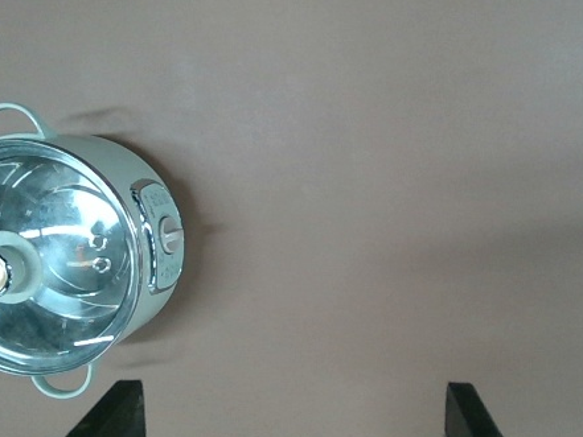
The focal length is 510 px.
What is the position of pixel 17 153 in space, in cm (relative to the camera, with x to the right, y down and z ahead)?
(-26.2, -6.2, 50.9)

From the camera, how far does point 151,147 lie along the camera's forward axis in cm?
63.2

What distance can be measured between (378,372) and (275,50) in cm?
41.0

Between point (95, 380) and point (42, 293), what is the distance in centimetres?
15.6

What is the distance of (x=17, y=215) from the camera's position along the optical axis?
1.913ft

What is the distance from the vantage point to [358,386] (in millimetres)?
640

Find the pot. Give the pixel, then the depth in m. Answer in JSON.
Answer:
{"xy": [33, 258], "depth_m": 0.495}

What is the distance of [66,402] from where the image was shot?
69.8 cm

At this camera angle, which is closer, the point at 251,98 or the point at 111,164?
the point at 111,164

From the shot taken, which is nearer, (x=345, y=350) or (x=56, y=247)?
(x=56, y=247)

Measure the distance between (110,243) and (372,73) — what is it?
0.349 m

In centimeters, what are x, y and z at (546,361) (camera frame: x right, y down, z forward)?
(31.1, 17.4, 60.2)

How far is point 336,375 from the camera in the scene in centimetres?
64.2

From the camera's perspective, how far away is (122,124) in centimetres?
63.3

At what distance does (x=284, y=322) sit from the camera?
2.104 ft

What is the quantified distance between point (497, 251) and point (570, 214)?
3.68 inches

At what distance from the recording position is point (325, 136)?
1.972 feet

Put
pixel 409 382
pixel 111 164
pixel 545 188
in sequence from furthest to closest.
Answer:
pixel 409 382, pixel 545 188, pixel 111 164
